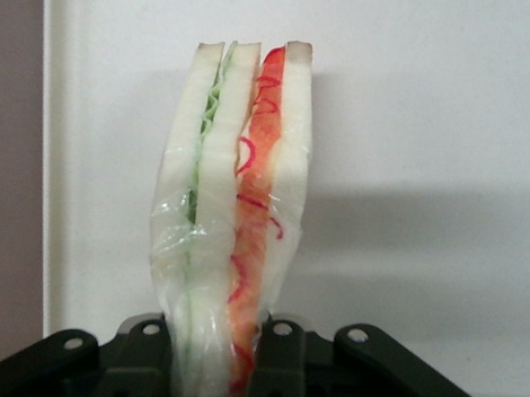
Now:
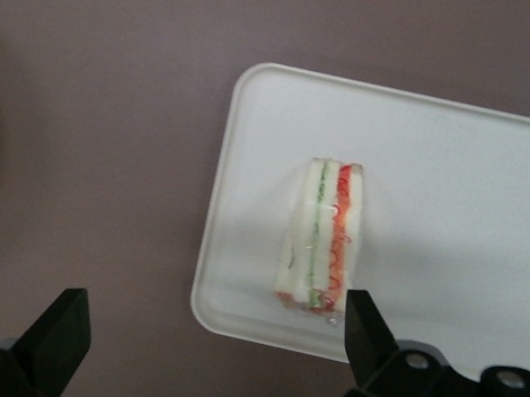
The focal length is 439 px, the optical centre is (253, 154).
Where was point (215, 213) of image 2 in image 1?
[57, 195]
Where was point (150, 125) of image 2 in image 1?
out of view
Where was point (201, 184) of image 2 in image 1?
[24, 147]
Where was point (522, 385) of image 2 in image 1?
on the gripper
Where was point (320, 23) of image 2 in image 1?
out of view
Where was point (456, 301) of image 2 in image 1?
[512, 288]
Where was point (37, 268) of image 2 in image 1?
out of view
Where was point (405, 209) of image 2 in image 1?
[395, 134]
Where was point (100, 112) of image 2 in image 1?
out of view
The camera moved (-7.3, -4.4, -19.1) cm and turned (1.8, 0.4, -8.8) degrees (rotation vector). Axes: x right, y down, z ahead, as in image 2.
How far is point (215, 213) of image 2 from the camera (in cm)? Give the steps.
Match in image 1: (57, 195)
Lens distortion: small
Without the rotation = (57, 195) rotated by (-1.8, -0.4, 8.8) degrees = (48, 178)
Shift in x = 48 − 215 = -167 px
Pixels from centre = 48 − 253 = -205 px
Depth = (focal length × move right − pixels from centre × move ahead) / shift = (439 × (-7.3) − (-205) × (-19.1)) / (-167) = (-3204.7 − 3915.5) / (-167) = -7120.2 / (-167) = 42.6 cm
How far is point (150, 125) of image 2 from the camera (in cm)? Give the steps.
Match in image 1: out of view, so can't triangulate
Depth ≈ 42.6 cm
